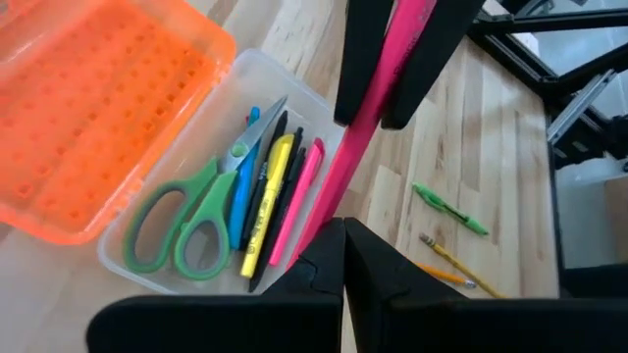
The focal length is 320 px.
Is pixel (152, 102) nearer than 49 centimetres to the camera or not?
(a) Yes (b) No

(a)

How much distance separates the camera from pixel (46, 64)?
(a) 23.7 centimetres (b) 40.0 centimetres (c) 14.1 centimetres

(a)

Which lies at the greater depth: pixel (248, 324) or pixel (400, 114)?
(a) pixel (248, 324) (b) pixel (400, 114)

(b)

What's the distance between pixel (119, 138) and pixel (248, 324)?
(a) 26.3 centimetres (b) 12.0 centimetres

(a)

